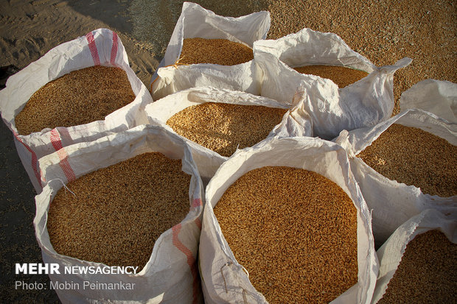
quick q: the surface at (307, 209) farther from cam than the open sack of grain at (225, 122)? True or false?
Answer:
false
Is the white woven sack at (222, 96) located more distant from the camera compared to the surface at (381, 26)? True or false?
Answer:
false
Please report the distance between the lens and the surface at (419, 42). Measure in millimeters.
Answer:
I'd estimate 1913 mm.
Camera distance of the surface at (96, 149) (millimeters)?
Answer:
Roughly 1385 mm from the viewpoint.
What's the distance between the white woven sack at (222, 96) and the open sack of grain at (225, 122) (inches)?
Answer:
About 3.5 in apart.
